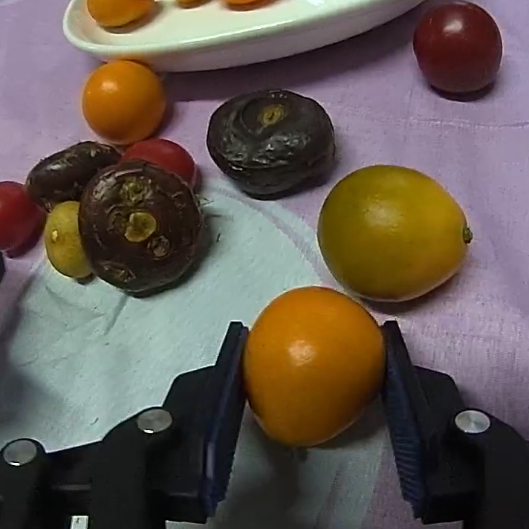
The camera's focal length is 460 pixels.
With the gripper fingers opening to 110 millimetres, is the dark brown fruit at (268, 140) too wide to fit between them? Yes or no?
No
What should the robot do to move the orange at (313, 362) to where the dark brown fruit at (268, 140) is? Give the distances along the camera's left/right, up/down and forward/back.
15 millimetres to the left / 58 millimetres up / 55 millimetres forward
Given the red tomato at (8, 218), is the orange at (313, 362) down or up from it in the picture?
Down
